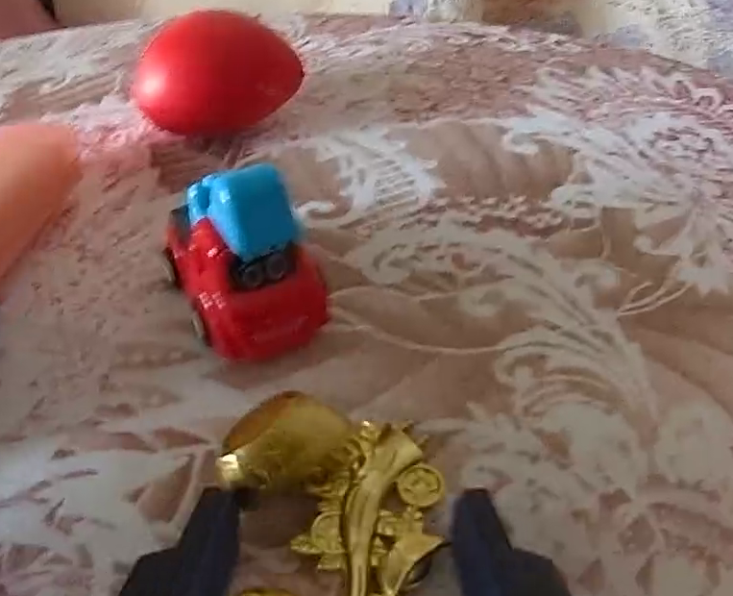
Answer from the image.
Tell me: the gold ornament seen at (338, 557) or the red egg-shaped toy seen at (218, 71), which is nearer the camera? the gold ornament
Distance of point (360, 345) from the lens? 158 mm
In three-dimensional space, how far apart are the gold ornament seen at (338, 557) and the red egg-shaped toy seen at (218, 71)? 172 mm
